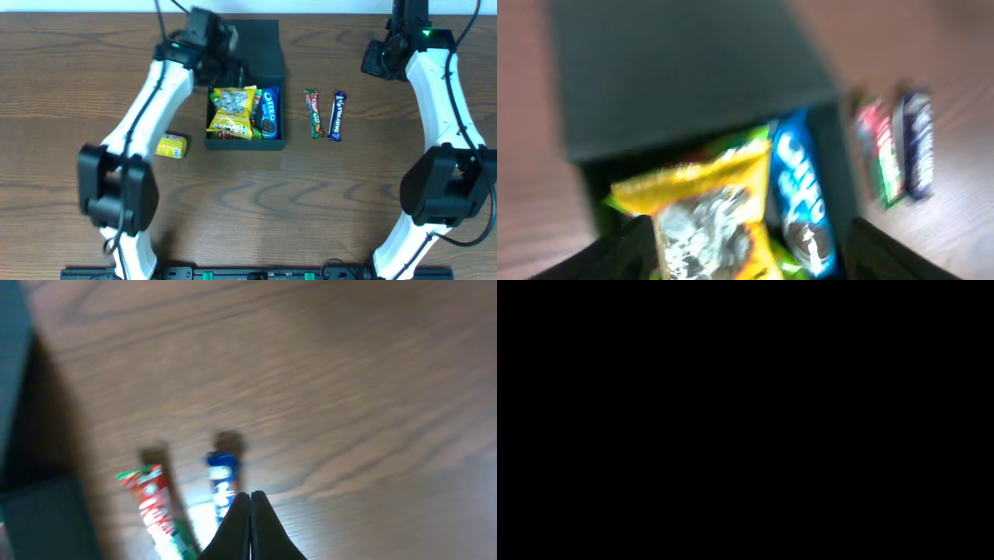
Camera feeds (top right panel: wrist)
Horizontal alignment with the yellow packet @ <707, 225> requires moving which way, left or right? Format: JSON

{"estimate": "left"}

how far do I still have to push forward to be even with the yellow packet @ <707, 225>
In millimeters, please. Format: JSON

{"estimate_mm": 72}

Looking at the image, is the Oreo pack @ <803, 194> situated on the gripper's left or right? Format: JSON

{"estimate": "right"}

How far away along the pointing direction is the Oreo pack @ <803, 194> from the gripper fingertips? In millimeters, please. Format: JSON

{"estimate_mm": 123}

